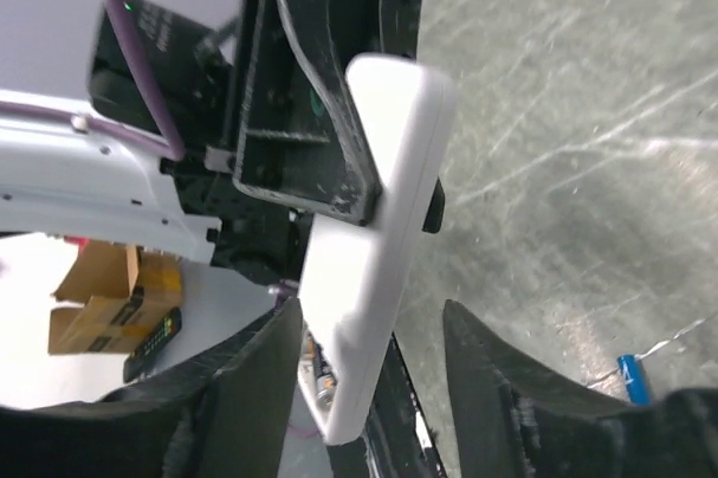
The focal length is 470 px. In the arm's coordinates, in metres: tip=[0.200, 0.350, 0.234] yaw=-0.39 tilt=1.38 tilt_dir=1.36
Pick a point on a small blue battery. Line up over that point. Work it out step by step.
Small blue battery: pixel (636, 378)
Going straight down, the gripper lands at: (370, 310)
Offset right in the picture ~ 0.013 m
Offset up in the picture ~ 0.003 m
Picture right, in the arm's axes = (cos(yaw), sin(yaw)) = (cos(-0.39), sin(-0.39)) = (0.925, -0.380)
Picture up, in the arm's axes = (-sin(yaw), cos(yaw)) = (0.380, 0.925)
Move = offset right * picture right + offset up * picture up = 0.013 * (0.925, -0.380) + 0.003 * (0.380, 0.925) = (0.013, -0.002) m
Target = tip + move = (0.200, 0.350) + (0.013, -0.002) = (0.213, 0.348) m
Distance to move = sqrt(0.013**2 + (-0.002)**2) = 0.013 m
Already lined up (within 0.02 m)? 0.013 < 0.02, so yes
